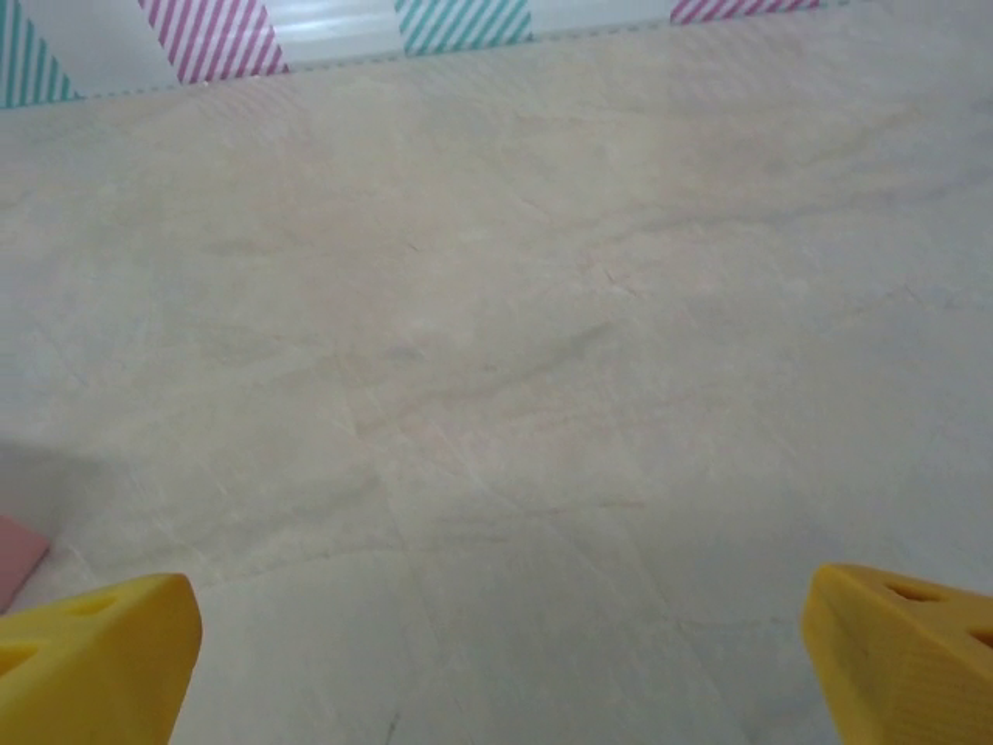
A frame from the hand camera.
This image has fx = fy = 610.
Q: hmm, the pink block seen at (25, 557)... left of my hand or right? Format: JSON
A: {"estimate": "left"}
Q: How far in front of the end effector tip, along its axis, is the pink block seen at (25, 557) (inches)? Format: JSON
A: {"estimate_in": 2.9}
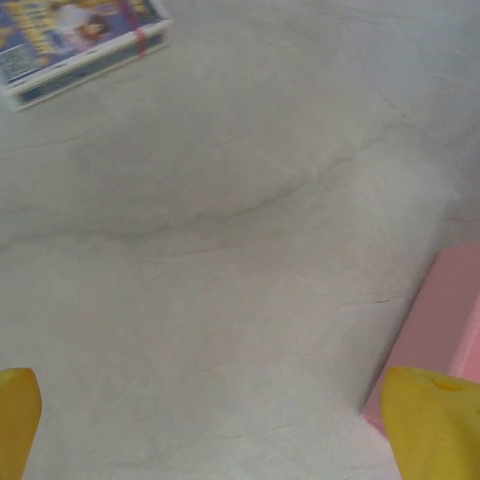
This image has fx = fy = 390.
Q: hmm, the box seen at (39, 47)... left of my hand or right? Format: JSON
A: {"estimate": "left"}
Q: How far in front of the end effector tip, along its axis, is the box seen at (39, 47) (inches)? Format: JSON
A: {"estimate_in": 5.3}
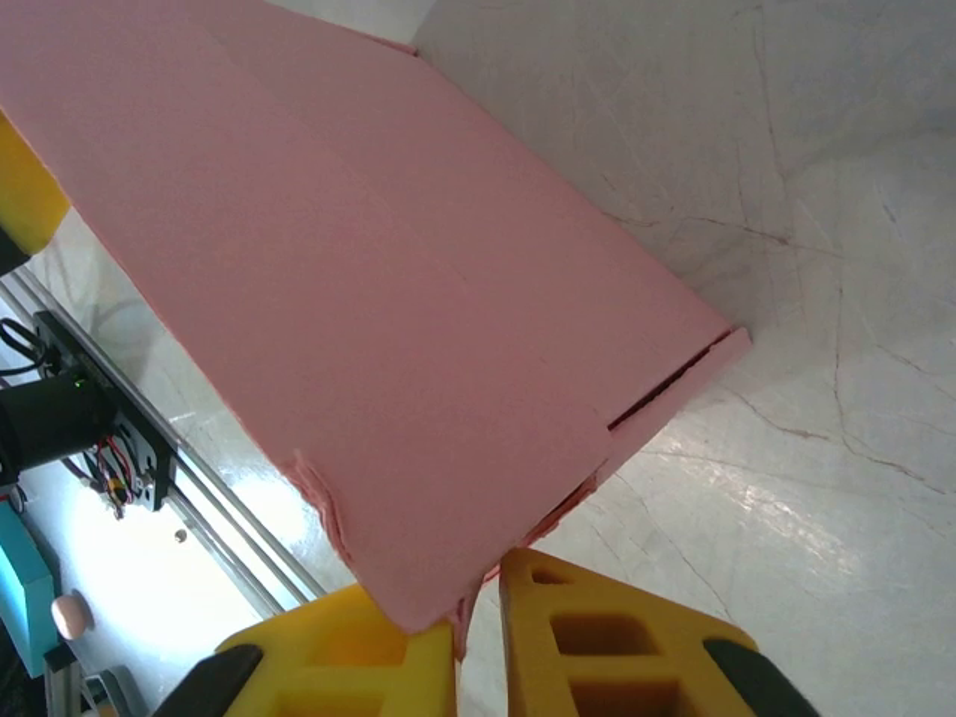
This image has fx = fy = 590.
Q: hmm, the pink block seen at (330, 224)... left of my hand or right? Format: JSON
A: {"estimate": "left"}
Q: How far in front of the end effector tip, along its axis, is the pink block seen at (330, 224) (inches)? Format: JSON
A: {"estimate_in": 1.2}
